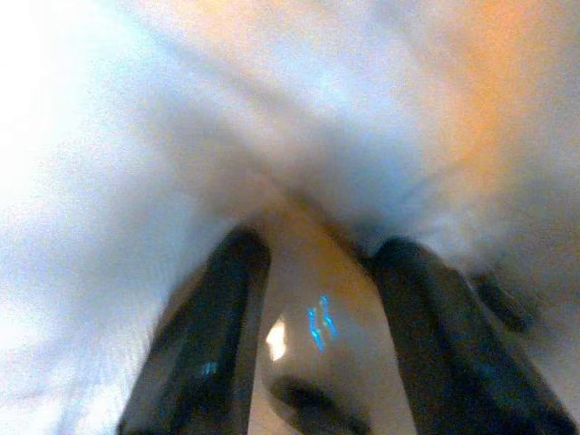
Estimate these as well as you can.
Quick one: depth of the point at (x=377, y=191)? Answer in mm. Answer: 92
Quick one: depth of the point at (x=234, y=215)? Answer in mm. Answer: 86
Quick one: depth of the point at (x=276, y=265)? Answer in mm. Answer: 96
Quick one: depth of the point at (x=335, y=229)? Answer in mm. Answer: 92
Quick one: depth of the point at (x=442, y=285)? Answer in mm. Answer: 67
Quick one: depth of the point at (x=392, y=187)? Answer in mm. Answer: 91
